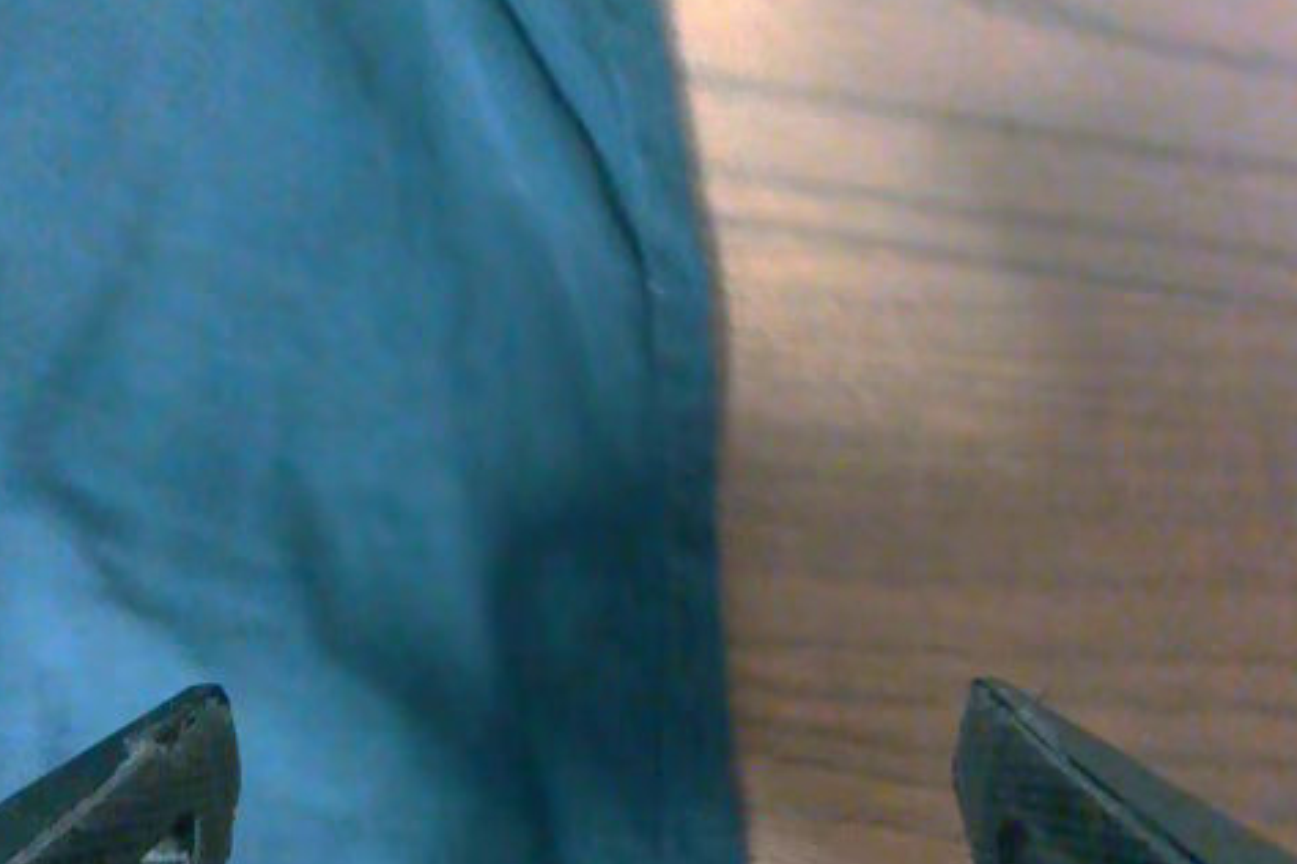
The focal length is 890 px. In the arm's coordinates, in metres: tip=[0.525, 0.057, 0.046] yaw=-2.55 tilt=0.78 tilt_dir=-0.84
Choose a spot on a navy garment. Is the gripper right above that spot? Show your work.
Navy garment: at (217, 314)
Spot straight below the gripper: (633, 755)
Gap right in the image ≈ -0.082 m
Gap up in the image ≈ 0.083 m
Image right, in the arm's axes = (cos(yaw), sin(yaw)) = (cos(-2.55), sin(-2.55)) = (-0.830, -0.558)
Image up, in the arm's axes = (-sin(yaw), cos(yaw)) = (0.558, -0.830)
Move = gap right · image right + gap up · image up = -0.082 · (-0.830, -0.558) + 0.083 · (0.558, -0.830) = (0.114, -0.023) m
Target = tip + move = (0.525, 0.057) + (0.114, -0.023) = (0.639, 0.034) m
Distance to move = √(0.114² + (-0.023)²) = 0.116 m
Lined up (within 0.02 m)? 0.116 ≥ 0.02, so no
